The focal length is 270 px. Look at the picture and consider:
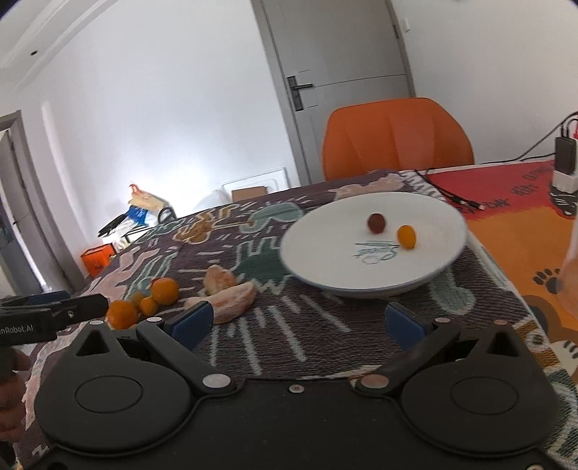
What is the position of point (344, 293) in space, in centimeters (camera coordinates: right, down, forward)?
(4.0, 4.5, 22.2)

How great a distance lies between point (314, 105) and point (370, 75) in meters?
0.41

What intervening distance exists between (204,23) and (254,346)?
1.95 m

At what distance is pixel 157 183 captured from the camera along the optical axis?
1.84m

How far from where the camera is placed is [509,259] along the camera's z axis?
231 millimetres

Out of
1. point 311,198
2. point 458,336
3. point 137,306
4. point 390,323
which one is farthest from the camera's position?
point 311,198

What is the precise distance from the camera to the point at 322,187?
0.56 m

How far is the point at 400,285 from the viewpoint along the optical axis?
19.2 centimetres

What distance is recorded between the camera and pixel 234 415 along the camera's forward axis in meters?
0.04

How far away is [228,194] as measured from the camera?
1.83m

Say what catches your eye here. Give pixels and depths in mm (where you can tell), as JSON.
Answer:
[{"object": "black cable", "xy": [455, 197]}, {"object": "dark red fruit", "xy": [376, 222], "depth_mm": 325}, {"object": "small orange fruit", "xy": [406, 236], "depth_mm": 280}, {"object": "white plate", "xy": [325, 253], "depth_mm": 311}]

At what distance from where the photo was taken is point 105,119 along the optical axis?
1.60 meters

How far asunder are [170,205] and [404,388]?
212.9 centimetres

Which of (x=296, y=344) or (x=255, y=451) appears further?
(x=296, y=344)

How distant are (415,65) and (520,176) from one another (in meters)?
1.29

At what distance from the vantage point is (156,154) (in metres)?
1.74

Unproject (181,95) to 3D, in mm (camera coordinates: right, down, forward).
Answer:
(-784, -981, 1536)

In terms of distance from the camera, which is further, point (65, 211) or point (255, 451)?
point (65, 211)
